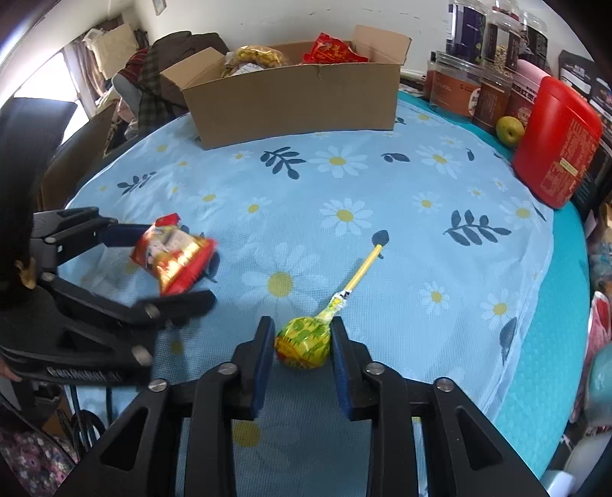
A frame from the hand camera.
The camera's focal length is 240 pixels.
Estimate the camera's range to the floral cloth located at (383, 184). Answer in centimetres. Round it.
It's about 18 cm away.
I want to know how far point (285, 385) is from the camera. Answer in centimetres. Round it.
About 11 cm from the camera.
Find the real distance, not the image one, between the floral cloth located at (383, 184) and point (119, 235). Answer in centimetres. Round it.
I get 21 cm.
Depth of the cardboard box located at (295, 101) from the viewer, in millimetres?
Close to 203 mm.
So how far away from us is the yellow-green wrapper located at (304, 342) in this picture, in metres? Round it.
Roughly 0.10 m from the viewpoint.
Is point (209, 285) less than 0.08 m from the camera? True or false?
false
